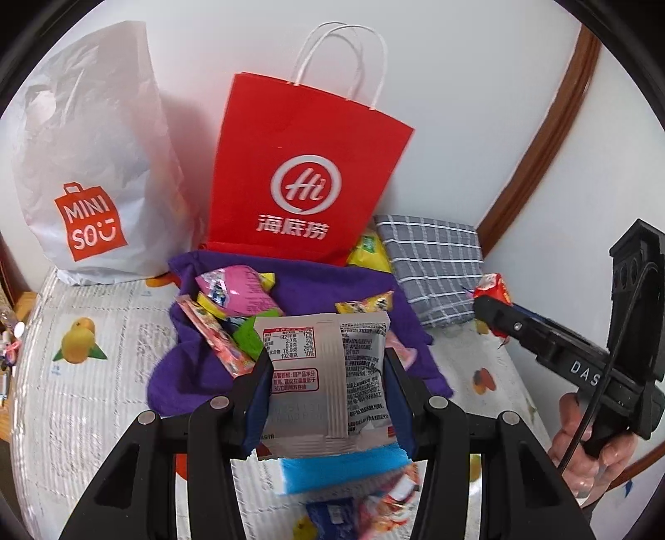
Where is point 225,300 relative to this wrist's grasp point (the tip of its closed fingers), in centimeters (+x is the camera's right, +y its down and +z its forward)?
(-11.0, -2.1, 13.1)

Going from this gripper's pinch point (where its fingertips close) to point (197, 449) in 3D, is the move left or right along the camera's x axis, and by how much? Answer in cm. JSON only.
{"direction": "left", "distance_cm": 3.5}

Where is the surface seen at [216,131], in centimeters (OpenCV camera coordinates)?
(-15.9, -22.6, 29.1)

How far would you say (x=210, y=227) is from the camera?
301mm

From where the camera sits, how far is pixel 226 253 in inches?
13.11

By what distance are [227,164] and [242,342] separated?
0.198 m

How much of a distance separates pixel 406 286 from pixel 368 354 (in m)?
0.333

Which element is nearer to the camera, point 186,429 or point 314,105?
point 186,429

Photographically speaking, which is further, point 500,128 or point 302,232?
point 500,128

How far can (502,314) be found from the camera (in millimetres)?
139

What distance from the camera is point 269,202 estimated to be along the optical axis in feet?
0.979

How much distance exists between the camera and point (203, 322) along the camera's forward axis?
0.249 metres

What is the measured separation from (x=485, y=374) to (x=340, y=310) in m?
0.311

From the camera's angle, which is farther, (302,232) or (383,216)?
(383,216)

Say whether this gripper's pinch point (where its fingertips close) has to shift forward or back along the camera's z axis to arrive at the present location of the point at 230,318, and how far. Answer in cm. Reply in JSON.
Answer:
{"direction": "forward", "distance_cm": 14.2}

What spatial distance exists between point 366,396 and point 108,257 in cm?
31.3

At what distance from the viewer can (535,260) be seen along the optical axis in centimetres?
51.0

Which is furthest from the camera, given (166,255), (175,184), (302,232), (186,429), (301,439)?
(302,232)

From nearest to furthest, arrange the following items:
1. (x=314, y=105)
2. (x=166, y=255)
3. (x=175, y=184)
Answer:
1. (x=314, y=105)
2. (x=175, y=184)
3. (x=166, y=255)

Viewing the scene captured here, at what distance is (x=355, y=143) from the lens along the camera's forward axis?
26.4 cm

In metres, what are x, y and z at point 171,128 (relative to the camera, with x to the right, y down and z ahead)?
(-0.222, -0.226, 0.259)

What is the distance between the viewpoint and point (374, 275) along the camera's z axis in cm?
42.6

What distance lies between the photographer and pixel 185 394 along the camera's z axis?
0.192m

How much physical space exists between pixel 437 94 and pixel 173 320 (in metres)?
0.524

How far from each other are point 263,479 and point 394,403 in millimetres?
196

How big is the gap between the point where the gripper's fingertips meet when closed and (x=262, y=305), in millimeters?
160

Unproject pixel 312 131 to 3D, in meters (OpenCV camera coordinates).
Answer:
(-0.017, -0.171, 0.241)
